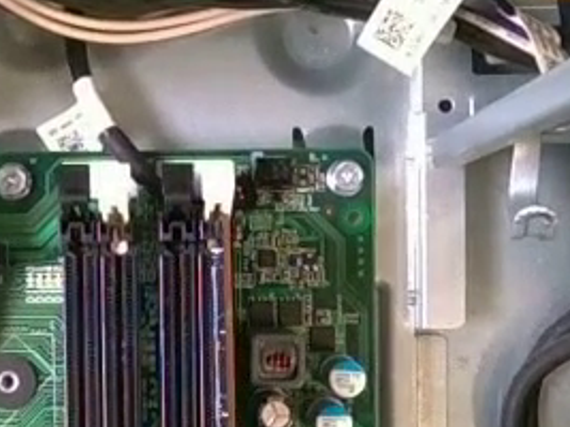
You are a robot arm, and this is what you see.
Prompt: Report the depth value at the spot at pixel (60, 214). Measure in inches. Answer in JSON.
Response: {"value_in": 6.5}

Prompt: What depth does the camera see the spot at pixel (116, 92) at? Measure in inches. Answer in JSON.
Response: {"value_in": 7.6}

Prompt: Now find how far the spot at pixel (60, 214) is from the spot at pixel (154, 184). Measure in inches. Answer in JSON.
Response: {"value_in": 0.8}

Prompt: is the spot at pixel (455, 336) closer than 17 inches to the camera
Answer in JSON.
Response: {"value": true}

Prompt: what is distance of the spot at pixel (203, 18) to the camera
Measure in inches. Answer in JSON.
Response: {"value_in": 7.6}

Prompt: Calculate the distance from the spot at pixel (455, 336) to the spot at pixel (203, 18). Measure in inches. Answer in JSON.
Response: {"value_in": 3.7}

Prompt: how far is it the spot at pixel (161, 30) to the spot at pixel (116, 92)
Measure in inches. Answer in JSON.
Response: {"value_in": 0.7}

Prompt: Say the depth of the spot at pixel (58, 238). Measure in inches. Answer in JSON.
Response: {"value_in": 7.0}

